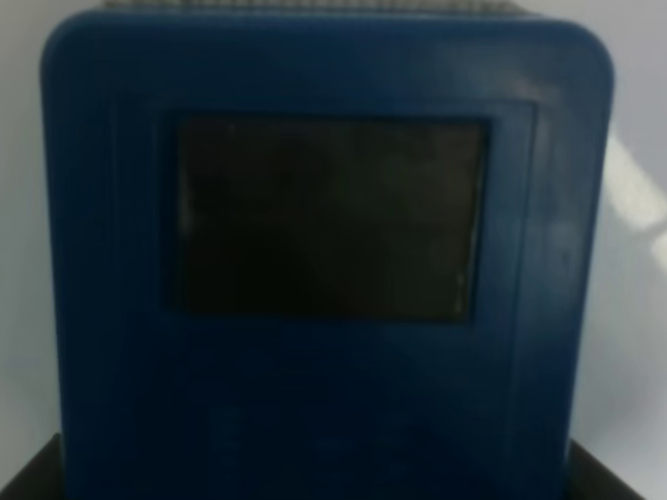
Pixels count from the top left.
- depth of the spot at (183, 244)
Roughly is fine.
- 100 mm
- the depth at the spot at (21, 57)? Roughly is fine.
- 132 mm
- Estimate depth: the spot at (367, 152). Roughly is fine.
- 99 mm
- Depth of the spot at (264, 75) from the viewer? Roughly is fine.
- 96 mm
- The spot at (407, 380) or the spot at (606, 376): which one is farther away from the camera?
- The spot at (606, 376)
